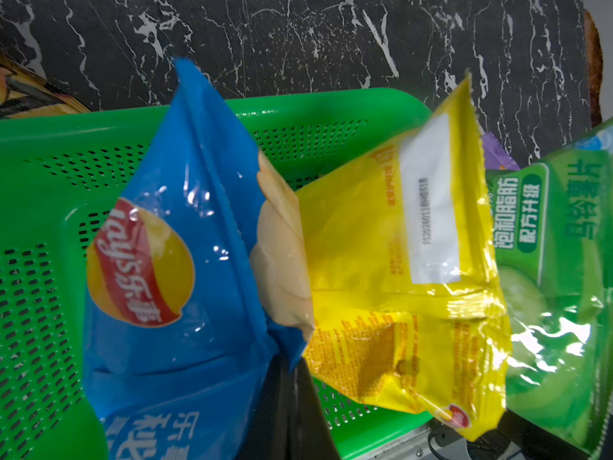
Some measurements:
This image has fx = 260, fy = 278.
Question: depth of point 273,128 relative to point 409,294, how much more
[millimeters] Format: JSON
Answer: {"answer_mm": 61}

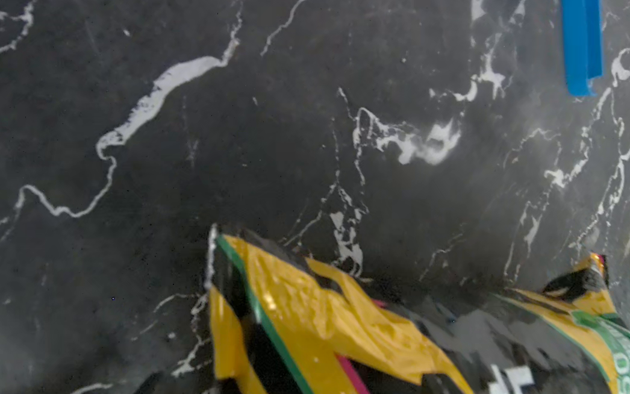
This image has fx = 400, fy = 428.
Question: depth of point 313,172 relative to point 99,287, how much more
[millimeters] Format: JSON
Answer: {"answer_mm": 36}

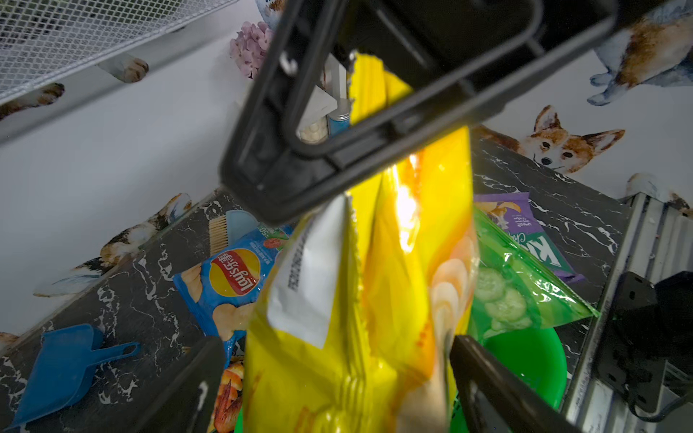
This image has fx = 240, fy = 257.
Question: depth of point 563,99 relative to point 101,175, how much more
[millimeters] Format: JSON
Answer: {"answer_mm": 98}

